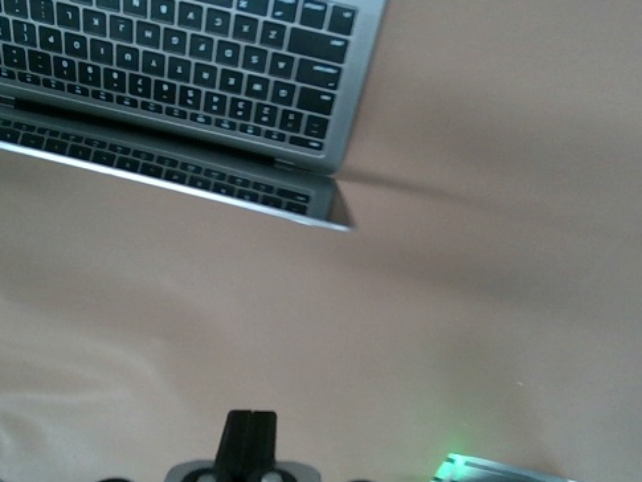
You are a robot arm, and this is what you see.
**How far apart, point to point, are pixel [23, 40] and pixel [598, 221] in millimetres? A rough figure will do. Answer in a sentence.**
My estimate is 454 mm.

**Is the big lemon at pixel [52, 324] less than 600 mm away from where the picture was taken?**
I don't see the big lemon anywhere in the frame.

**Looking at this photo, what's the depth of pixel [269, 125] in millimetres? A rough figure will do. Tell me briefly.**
Looks like 379 mm.

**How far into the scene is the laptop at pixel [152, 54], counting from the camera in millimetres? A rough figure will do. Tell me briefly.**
Roughly 357 mm.

